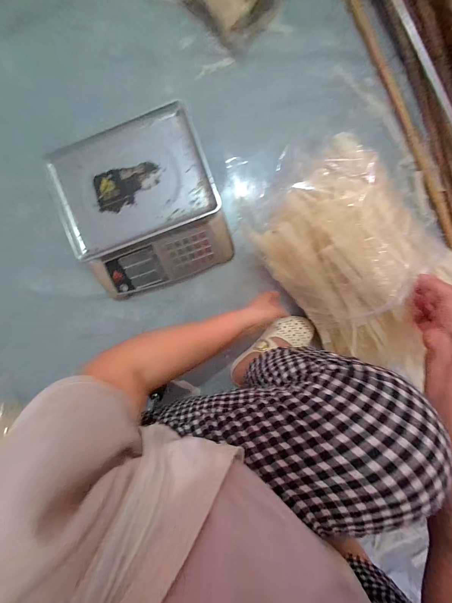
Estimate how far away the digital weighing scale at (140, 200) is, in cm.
57.2
